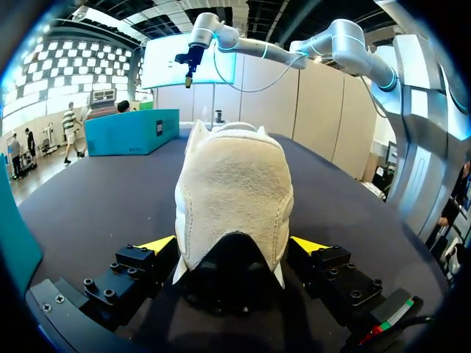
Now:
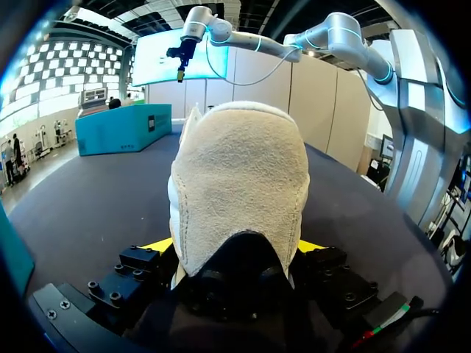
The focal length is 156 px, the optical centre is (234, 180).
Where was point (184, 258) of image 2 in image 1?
[187, 253]
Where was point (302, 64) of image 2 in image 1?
[309, 70]
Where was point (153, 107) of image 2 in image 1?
[161, 111]
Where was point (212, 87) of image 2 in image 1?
[220, 91]
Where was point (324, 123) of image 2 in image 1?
[330, 130]
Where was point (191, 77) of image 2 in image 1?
[199, 82]
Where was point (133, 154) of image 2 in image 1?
[141, 156]
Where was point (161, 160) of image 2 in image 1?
[168, 164]
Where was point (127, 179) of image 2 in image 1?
[136, 181]
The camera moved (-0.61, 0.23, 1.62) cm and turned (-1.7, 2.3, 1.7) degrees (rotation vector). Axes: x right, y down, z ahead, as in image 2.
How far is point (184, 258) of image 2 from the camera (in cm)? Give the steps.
In image 1: (187, 253)
Lens distortion: too large to triangulate
Estimated depth ≈ 6.5 cm
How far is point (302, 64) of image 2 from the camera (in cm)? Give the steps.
In image 1: (309, 70)
Lens distortion: too large to triangulate
Estimated depth ≈ 165.6 cm
